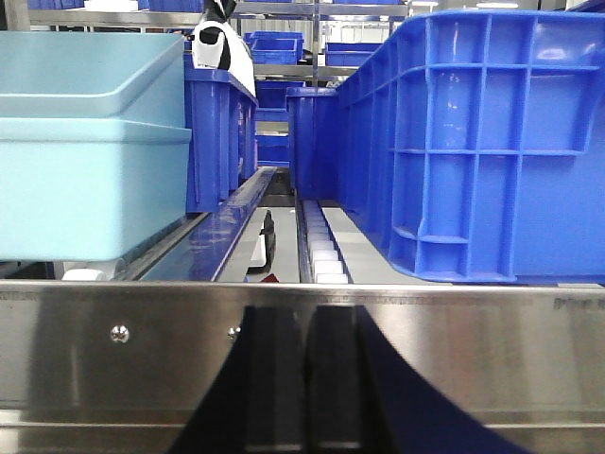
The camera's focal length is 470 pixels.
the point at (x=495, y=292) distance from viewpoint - 24cm
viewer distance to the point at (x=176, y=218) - 51cm
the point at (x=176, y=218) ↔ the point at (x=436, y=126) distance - 32cm
